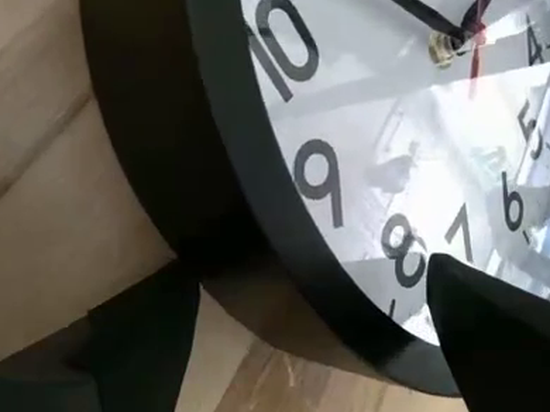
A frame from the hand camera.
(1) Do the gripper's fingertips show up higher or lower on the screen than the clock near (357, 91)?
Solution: lower
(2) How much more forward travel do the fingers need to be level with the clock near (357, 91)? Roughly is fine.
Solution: 0.04 m
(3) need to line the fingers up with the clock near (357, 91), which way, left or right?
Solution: right
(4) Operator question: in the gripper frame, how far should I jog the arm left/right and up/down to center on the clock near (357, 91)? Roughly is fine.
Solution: right by 0.01 m, then up by 0.04 m
